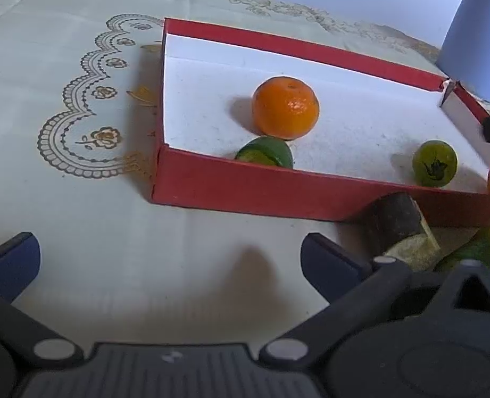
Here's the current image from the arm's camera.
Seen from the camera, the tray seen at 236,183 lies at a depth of 18.2 cm.
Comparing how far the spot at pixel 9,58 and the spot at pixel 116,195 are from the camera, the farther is the spot at pixel 9,58.
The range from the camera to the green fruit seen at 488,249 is 18.7 cm.
